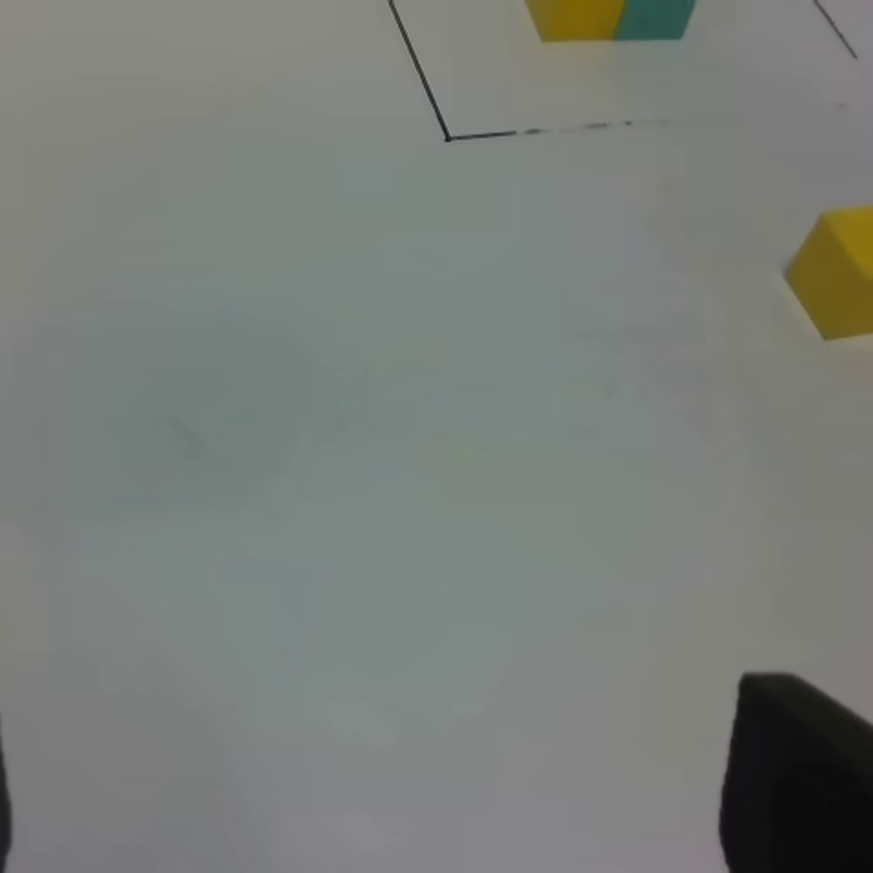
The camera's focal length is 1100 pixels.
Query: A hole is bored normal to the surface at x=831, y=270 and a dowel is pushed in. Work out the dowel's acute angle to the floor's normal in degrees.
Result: 87
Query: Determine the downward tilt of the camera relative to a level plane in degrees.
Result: 54
